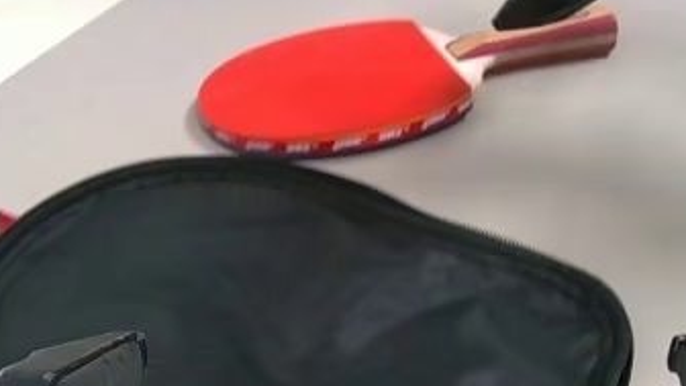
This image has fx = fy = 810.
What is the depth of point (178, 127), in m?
0.454
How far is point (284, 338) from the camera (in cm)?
29.5
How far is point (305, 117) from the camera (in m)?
0.434
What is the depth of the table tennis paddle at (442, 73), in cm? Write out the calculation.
Real size ~ 24.3 cm
Endpoints: (199, 111), (610, 48)
Size in pixels = sqrt((610 - 199)**2 + (111 - 48)**2) = 416 px
Distance = focal length * real size / size in pixels = 810 * 24.3 / 416 = 47.3 cm
